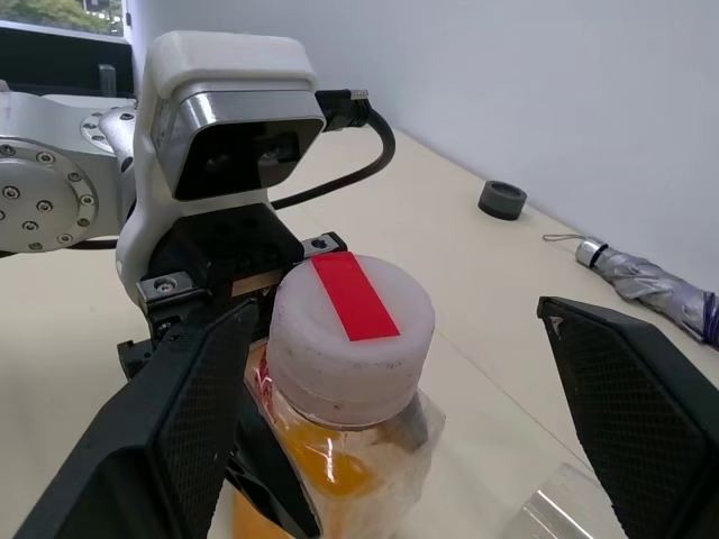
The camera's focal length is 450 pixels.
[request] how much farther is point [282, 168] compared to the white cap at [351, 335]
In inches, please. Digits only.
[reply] 1.9
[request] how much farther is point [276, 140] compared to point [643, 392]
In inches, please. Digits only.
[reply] 2.4
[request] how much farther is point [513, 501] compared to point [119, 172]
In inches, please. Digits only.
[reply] 3.0
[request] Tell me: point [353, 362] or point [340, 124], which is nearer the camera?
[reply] point [353, 362]
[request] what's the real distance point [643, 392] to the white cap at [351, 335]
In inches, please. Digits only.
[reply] 2.2
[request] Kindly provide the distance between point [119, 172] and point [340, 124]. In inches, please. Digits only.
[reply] 4.0
